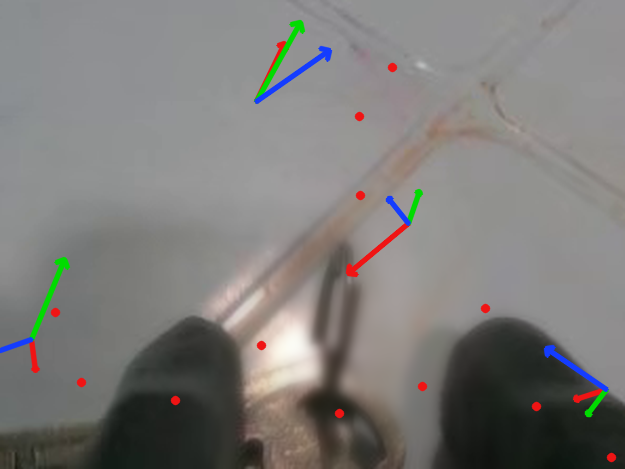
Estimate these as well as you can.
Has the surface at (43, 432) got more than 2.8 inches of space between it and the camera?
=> yes
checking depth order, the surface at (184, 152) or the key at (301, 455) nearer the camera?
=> the key at (301, 455)
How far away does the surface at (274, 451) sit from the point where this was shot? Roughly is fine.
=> 4 inches
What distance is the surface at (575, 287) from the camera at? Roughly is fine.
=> 5 inches
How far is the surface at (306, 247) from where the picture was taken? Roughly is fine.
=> 5 inches
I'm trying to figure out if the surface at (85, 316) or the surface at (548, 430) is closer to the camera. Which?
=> the surface at (548, 430)
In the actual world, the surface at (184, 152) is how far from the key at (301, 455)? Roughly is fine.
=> 2 inches
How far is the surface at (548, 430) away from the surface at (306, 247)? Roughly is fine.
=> 2 inches
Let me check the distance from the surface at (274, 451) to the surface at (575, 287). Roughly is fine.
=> 2 inches
